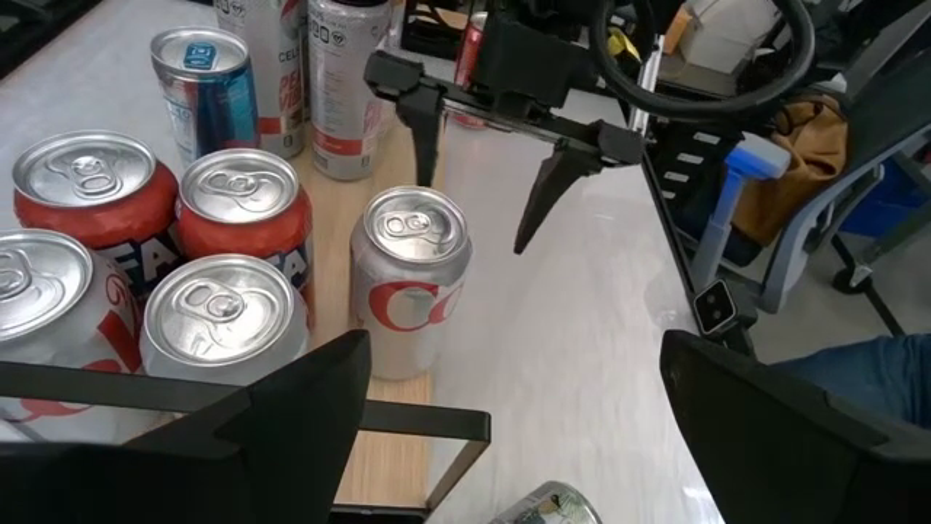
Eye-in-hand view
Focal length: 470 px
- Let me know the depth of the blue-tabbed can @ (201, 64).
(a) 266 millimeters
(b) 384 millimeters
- (a) 266 millimeters
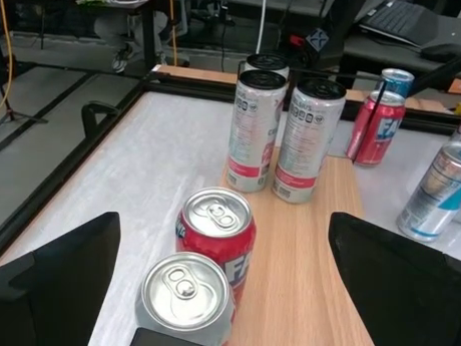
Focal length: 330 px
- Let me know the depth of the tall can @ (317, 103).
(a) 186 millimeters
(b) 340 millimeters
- (b) 340 millimeters
